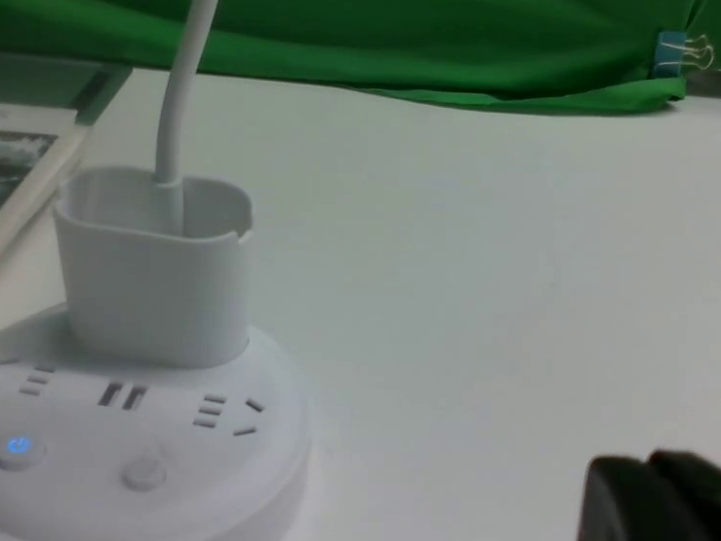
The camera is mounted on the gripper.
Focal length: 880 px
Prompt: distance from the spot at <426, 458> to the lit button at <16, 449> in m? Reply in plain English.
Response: approx 0.145m

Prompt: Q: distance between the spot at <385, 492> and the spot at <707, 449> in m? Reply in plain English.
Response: Somewhere around 0.132m.

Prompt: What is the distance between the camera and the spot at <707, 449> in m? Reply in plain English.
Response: Somewhere near 0.349m.

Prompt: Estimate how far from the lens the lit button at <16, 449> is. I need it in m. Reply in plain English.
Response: Somewhere near 0.272m.

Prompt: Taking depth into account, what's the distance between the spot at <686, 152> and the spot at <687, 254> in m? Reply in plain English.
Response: They're about 0.137m apart.

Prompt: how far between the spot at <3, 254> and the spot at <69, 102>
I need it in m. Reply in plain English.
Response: I'd say 0.201m.

